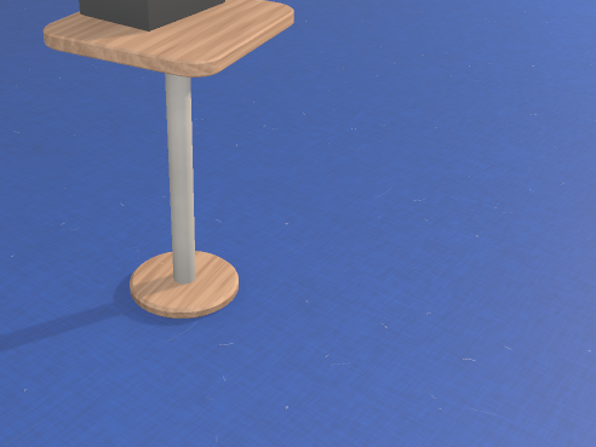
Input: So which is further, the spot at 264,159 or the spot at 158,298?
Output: the spot at 264,159
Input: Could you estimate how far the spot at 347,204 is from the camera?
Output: 0.638 m
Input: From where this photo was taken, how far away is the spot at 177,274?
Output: 0.521 m
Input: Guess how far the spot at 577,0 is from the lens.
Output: 1.180 m
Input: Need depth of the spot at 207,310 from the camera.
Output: 0.506 m
